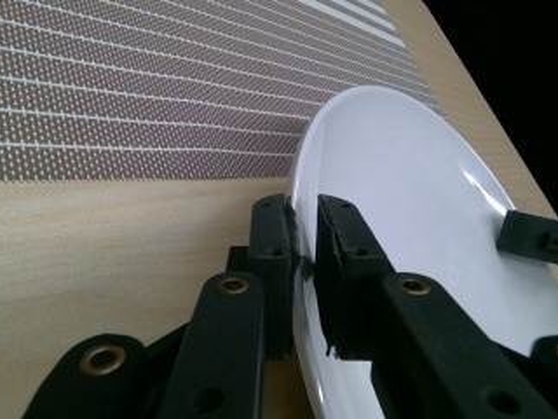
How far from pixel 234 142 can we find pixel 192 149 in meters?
0.02

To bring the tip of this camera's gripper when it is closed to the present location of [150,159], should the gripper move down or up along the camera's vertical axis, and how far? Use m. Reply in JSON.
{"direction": "up", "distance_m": 0.026}

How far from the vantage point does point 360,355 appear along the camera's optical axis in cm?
7.9

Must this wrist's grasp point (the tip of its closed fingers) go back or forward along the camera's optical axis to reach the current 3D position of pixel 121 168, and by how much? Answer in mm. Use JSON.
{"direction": "forward", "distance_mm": 20}

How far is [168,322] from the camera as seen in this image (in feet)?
0.39

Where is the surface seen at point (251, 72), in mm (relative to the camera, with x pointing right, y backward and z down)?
(-15, -208, -75)

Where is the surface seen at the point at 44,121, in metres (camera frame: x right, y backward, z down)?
(-0.079, -0.124, -0.029)

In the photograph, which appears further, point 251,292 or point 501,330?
point 501,330

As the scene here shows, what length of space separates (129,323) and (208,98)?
10.9 cm

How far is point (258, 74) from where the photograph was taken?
0.21 m

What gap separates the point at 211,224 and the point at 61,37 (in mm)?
92

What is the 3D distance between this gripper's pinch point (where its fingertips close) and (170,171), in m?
0.06

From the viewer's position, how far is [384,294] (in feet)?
0.23

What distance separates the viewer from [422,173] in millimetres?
196

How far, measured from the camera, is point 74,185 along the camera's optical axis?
0.12 m

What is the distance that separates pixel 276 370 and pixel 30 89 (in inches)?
5.01

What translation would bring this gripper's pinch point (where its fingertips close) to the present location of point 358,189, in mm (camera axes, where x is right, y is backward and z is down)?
(28, -56, -16)

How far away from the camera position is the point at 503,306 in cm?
20.6

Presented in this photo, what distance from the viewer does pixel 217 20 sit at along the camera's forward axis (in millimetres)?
210

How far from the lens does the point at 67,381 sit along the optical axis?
0.169ft

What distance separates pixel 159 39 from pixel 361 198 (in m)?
0.12

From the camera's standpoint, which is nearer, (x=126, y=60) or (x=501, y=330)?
(x=126, y=60)

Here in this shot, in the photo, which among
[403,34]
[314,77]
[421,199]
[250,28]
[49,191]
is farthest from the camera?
[403,34]

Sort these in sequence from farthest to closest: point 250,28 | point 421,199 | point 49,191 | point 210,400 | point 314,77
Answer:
point 314,77
point 250,28
point 421,199
point 49,191
point 210,400

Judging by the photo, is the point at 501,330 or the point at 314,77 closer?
the point at 501,330

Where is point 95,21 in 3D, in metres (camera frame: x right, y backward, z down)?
(-0.077, -0.156, -0.079)

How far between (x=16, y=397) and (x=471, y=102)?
502 millimetres
